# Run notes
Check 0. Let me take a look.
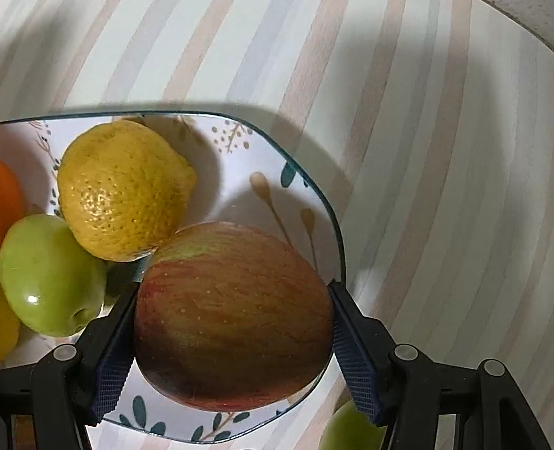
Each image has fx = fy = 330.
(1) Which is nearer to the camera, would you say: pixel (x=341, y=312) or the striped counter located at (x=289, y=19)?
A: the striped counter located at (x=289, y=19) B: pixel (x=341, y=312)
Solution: B: pixel (x=341, y=312)
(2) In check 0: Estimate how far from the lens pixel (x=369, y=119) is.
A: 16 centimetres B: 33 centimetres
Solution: A: 16 centimetres
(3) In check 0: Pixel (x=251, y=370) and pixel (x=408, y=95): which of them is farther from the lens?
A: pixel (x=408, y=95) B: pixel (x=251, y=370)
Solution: A: pixel (x=408, y=95)
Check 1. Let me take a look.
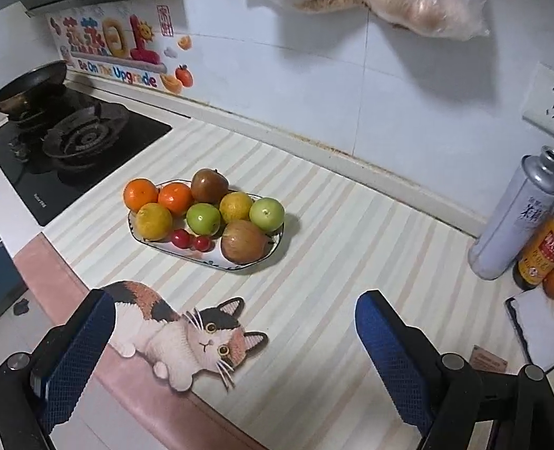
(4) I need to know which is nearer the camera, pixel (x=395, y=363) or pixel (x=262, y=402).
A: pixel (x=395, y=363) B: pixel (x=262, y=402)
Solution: A: pixel (x=395, y=363)
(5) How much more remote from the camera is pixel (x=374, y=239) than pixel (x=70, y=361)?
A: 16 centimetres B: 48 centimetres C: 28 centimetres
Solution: B: 48 centimetres
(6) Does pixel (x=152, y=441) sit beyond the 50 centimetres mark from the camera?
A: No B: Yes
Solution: B: Yes
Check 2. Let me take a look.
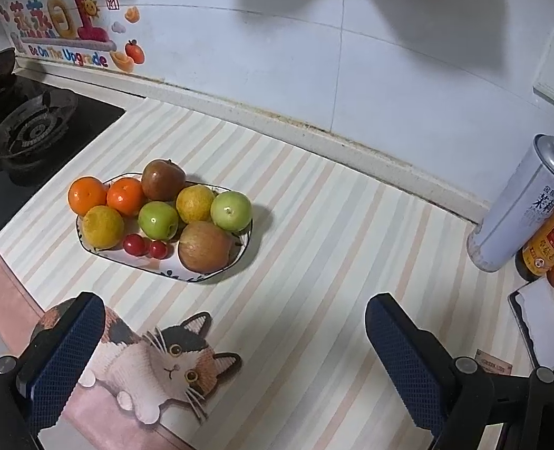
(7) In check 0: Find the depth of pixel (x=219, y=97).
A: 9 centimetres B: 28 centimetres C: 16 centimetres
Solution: C: 16 centimetres
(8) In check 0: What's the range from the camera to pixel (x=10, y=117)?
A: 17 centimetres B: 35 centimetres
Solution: A: 17 centimetres
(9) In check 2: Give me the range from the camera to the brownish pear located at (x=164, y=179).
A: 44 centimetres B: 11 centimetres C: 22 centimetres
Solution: A: 44 centimetres
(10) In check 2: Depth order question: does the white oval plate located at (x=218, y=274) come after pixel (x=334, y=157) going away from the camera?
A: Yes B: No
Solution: B: No
